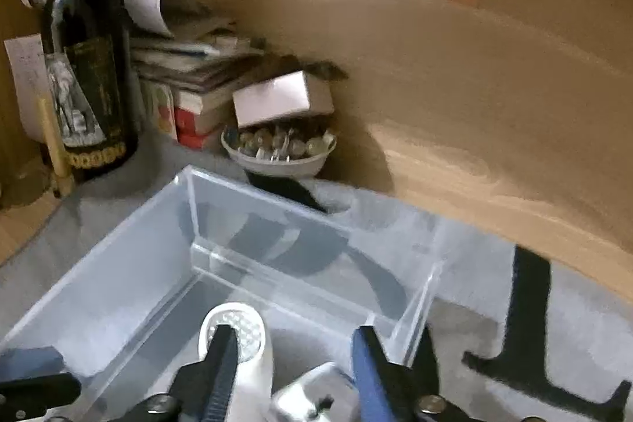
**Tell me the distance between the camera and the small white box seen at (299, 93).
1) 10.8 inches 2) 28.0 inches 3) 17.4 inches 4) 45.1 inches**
1

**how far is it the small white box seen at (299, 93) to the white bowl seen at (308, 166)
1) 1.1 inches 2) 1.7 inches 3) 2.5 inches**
3

